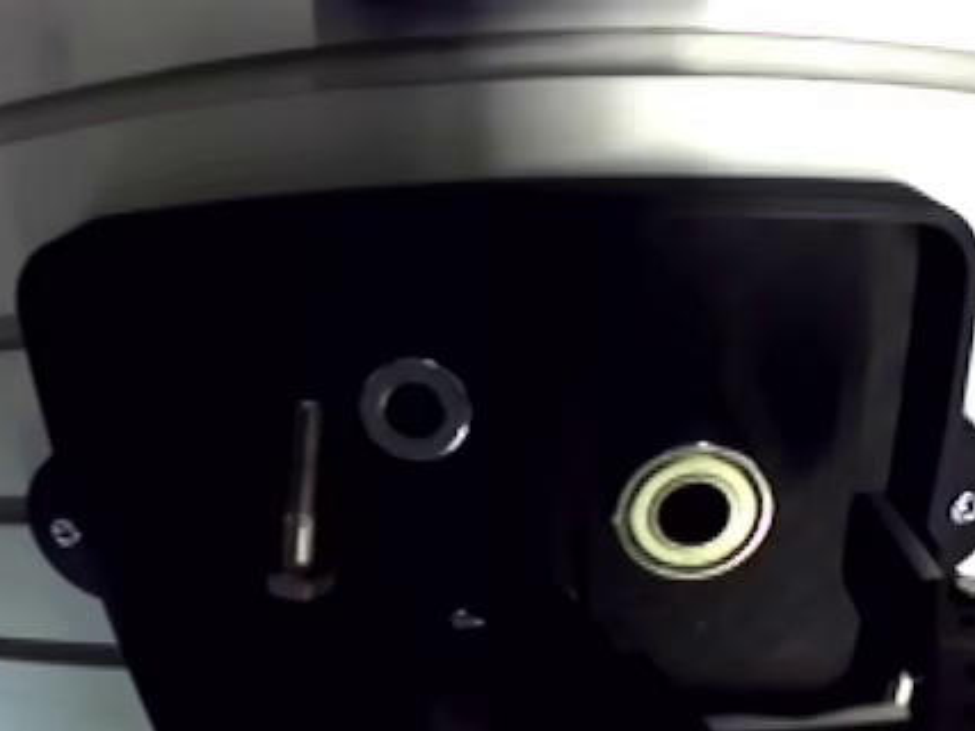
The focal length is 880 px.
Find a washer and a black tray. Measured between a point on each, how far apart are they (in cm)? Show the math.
Washer: pixel (375, 412), depth ≈ 18.3 cm
Black tray: pixel (172, 343), depth ≈ 17.6 cm
Difference in the image plane ≈ 4.7 cm
Depth difference = 18.3 - 17.6 = 0.7 cm
Distance = sqrt(difference in the image plane^2 + depth difference^2) = sqrt(4.7^2 + 0.7^2) = 4.8 cm
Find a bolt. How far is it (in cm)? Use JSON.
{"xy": [302, 501], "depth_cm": 18.5}
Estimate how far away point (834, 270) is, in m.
0.173
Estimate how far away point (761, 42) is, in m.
0.160
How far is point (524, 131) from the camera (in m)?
0.166
